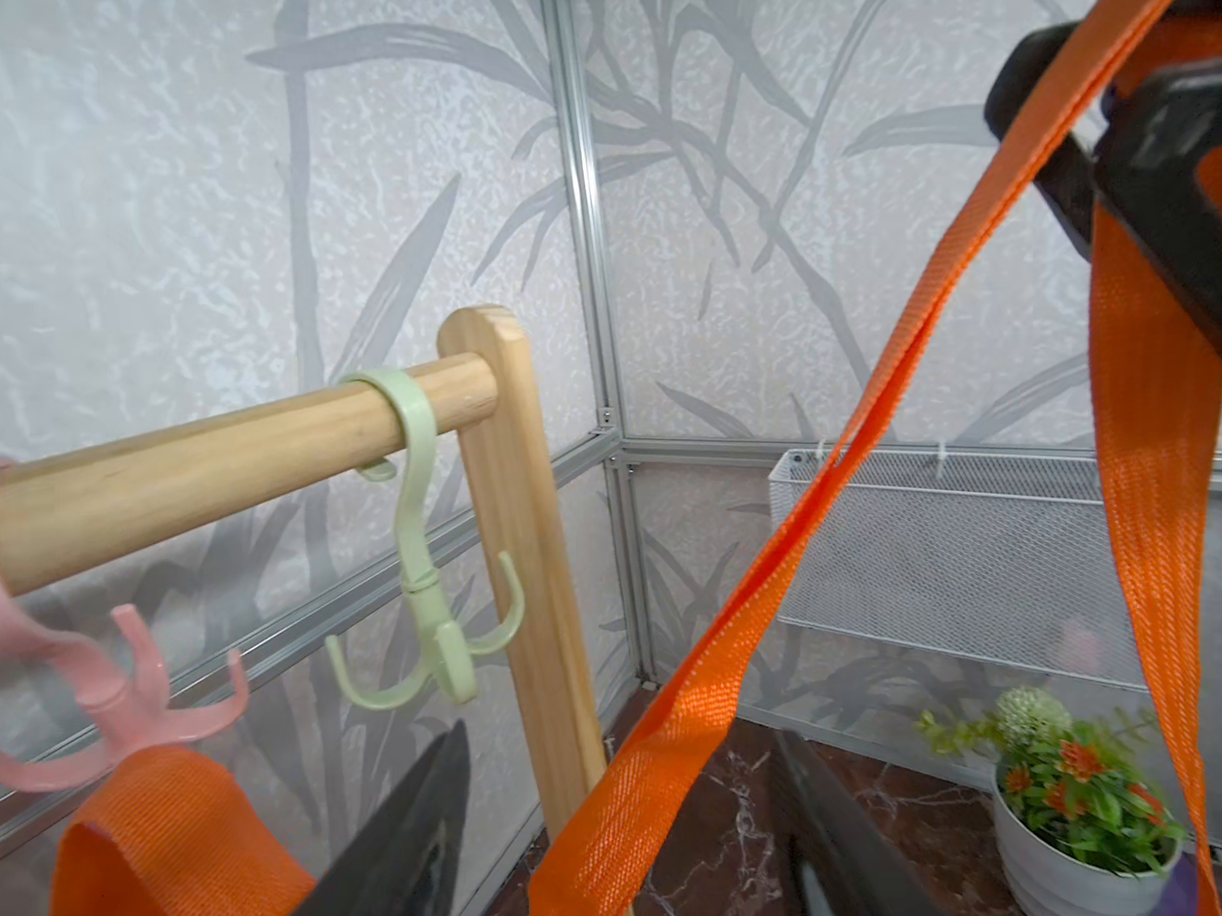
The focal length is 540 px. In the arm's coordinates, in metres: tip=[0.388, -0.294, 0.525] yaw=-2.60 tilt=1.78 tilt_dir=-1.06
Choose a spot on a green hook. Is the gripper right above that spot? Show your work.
Green hook: at (441, 638)
Where the gripper would land: (637, 865)
Gap right in the picture ≈ -0.079 m
Gap up in the picture ≈ 0.117 m
Picture right, in the arm's axes = (cos(yaw), sin(yaw)) = (cos(-2.60), sin(-2.60)) = (-0.857, -0.516)
Picture up, in the arm's axes = (-sin(yaw), cos(yaw)) = (0.516, -0.857)
Move = gap right × picture right + gap up × picture up = -0.079 × (-0.857, -0.516) + 0.117 × (0.516, -0.857) = (0.128, -0.060) m
Target = tip + move = (0.388, -0.294) + (0.128, -0.060) = (0.516, -0.354) m
Distance to move = √(0.128² + (-0.060)²) = 0.141 m
Lined up (within 0.02 m)? 0.141 ≥ 0.02, so no
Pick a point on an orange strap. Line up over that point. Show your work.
Orange strap: at (173, 863)
Where the gripper would land: (637, 865)
Gap right in the picture ≈ -0.137 m
Gap up in the picture ≈ 0.043 m
Picture right, in the arm's axes = (cos(yaw), sin(yaw)) = (cos(-2.60), sin(-2.60)) = (-0.857, -0.516)
Picture up, in the arm's axes = (-sin(yaw), cos(yaw)) = (0.516, -0.857)
Move = gap right × picture right + gap up × picture up = -0.137 × (-0.857, -0.516) + 0.043 × (0.516, -0.857) = (0.140, 0.034) m
Target = tip + move = (0.388, -0.294) + (0.140, 0.034) = (0.528, -0.260) m
Distance to move = √(0.140² + 0.034²) = 0.144 m
Lined up to begin with (within 0.02 m)? 0.144 ≥ 0.02, so no
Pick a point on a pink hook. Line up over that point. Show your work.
Pink hook: at (135, 719)
Where the gripper would land: (637, 865)
Gap right in the picture ≈ -0.159 m
Gap up in the picture ≈ 0.068 m
Picture right, in the arm's axes = (cos(yaw), sin(yaw)) = (cos(-2.60), sin(-2.60)) = (-0.857, -0.516)
Picture up, in the arm's axes = (-sin(yaw), cos(yaw)) = (0.516, -0.857)
Move = gap right × picture right + gap up × picture up = -0.159 × (-0.857, -0.516) + 0.068 × (0.516, -0.857) = (0.171, 0.024) m
Target = tip + move = (0.388, -0.294) + (0.171, 0.024) = (0.559, -0.270) m
Distance to move = √(0.171² + 0.024²) = 0.173 m
Lined up to begin with (within 0.02 m)? 0.173 ≥ 0.02, so no
